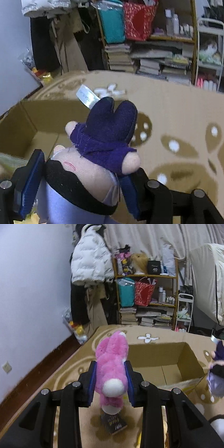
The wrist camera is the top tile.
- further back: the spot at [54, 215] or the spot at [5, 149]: the spot at [5, 149]
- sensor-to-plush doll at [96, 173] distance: 90 mm
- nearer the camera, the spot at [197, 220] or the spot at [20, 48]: the spot at [197, 220]
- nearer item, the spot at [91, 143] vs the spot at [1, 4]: the spot at [91, 143]
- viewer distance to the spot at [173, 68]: 1126 mm
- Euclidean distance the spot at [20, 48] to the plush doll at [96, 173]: 1390 mm
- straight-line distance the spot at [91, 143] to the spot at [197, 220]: 76 mm
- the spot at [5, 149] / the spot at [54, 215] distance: 274 mm
